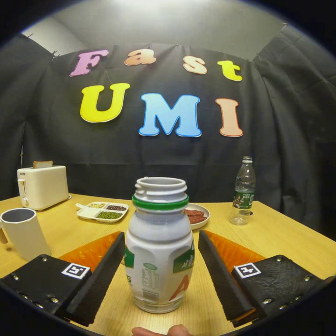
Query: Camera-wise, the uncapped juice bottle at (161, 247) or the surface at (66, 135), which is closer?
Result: the uncapped juice bottle at (161, 247)
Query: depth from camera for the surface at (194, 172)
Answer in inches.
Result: 31.1 in
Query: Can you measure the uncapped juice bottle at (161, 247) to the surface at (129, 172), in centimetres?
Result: 70.7 cm
